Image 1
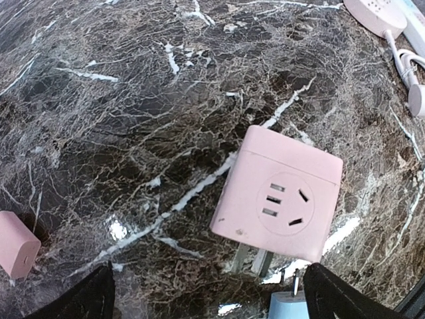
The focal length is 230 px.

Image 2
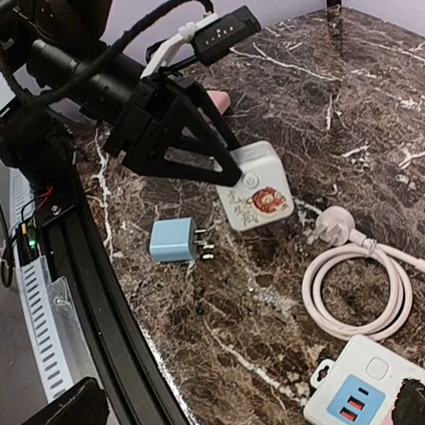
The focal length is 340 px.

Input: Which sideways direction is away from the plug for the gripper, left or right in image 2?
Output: left
